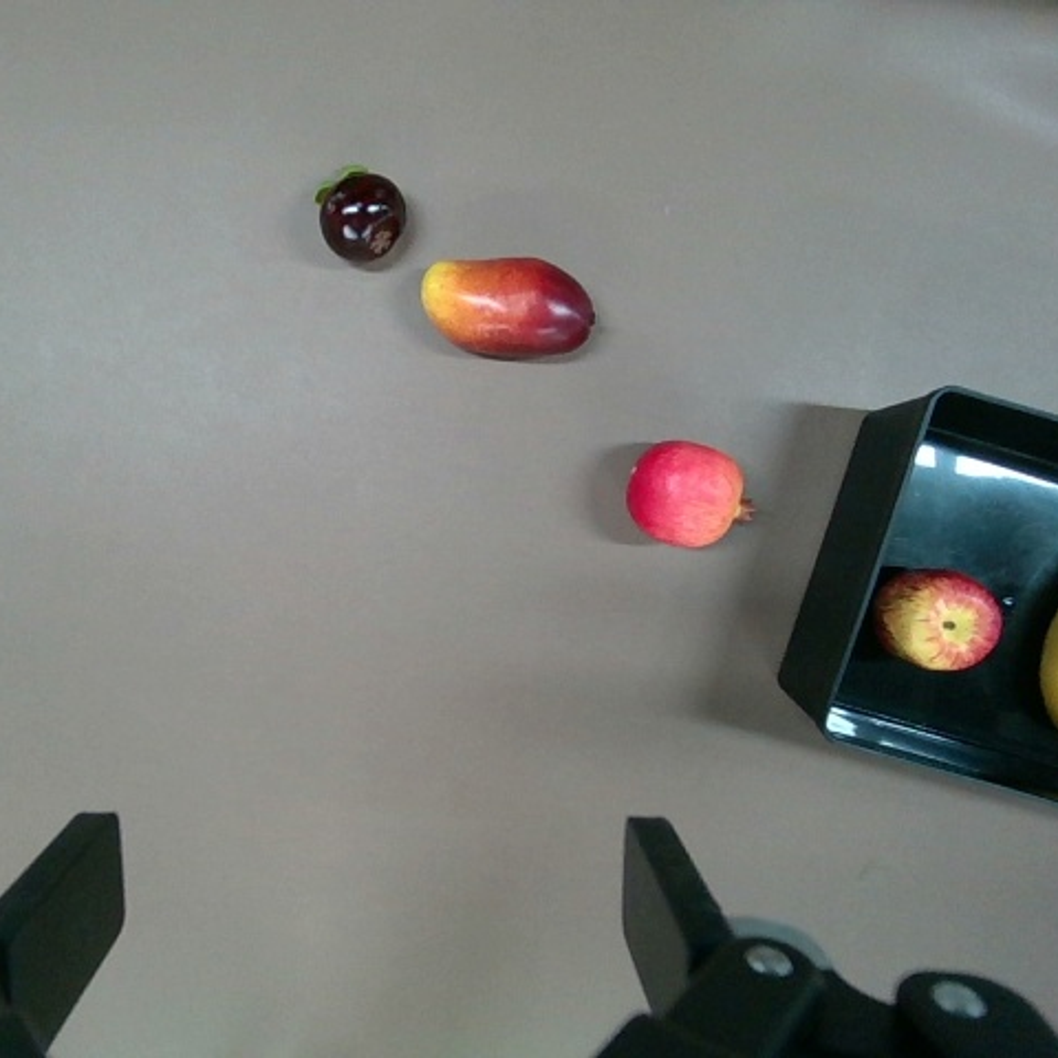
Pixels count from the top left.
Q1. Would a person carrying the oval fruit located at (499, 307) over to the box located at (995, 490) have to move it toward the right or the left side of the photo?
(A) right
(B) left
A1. (A) right

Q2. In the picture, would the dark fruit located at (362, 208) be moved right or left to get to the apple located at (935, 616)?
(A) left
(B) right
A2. (B) right

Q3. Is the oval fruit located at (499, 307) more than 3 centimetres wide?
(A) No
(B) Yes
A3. (B) Yes

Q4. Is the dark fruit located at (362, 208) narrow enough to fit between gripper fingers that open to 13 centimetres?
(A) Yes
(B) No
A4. (A) Yes

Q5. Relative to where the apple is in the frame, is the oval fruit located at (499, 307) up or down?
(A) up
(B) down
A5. (A) up

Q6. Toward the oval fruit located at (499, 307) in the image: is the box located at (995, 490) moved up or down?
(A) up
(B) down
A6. (A) up

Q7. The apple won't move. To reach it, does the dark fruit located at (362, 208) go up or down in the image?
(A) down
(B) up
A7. (A) down

